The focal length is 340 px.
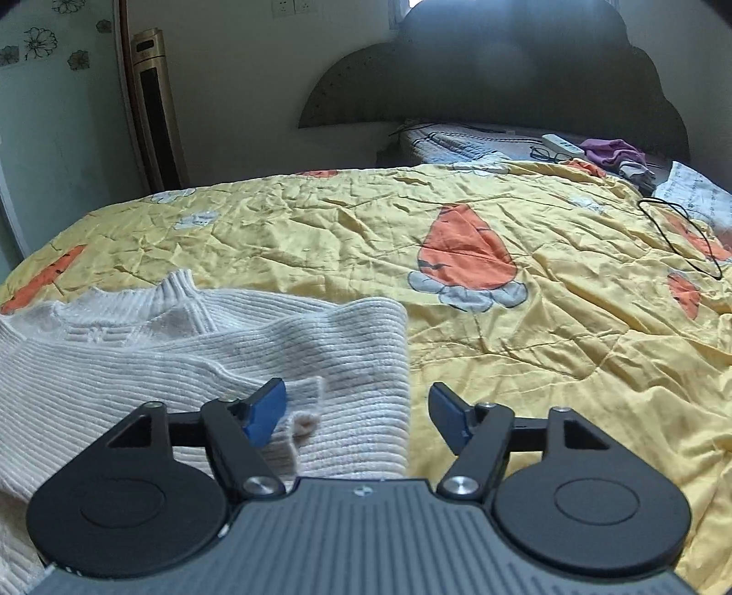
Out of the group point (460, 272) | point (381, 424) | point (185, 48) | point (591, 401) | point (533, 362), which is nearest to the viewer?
point (381, 424)

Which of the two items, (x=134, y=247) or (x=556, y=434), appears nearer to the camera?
(x=556, y=434)

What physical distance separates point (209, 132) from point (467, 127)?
1012 mm

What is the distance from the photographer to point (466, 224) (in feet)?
1.165

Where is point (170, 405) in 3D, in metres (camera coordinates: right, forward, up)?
(-0.102, 0.156, -0.053)

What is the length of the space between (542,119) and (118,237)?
1.522 m

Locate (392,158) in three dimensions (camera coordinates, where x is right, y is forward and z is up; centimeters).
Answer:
(10.6, 110.1, 51.1)

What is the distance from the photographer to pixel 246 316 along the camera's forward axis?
0.790 ft

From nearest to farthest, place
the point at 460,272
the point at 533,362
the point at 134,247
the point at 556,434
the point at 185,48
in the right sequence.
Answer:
1. the point at 556,434
2. the point at 533,362
3. the point at 460,272
4. the point at 134,247
5. the point at 185,48

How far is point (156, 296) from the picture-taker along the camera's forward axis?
0.880 ft

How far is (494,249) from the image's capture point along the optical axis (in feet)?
1.034

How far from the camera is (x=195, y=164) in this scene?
1215 mm

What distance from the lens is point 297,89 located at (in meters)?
1.107

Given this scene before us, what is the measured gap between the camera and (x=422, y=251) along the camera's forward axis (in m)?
0.319

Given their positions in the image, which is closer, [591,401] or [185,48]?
[591,401]

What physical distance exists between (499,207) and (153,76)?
1236 mm

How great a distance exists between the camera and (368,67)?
1.057m

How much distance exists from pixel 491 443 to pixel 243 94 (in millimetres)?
1429

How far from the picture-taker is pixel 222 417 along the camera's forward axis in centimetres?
8.2

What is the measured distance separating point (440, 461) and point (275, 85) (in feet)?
4.506

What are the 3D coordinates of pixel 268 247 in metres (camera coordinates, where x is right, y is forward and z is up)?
(-0.097, 0.341, 0.060)

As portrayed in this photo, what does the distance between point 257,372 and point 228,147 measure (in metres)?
1.331
